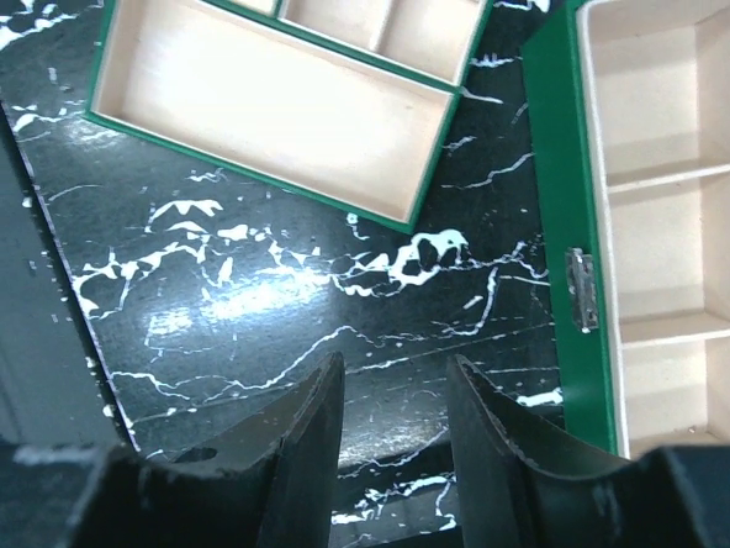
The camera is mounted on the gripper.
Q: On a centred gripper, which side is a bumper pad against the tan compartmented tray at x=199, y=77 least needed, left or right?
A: right
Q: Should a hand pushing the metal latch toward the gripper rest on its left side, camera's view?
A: no
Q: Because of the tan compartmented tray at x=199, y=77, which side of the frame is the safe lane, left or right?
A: right
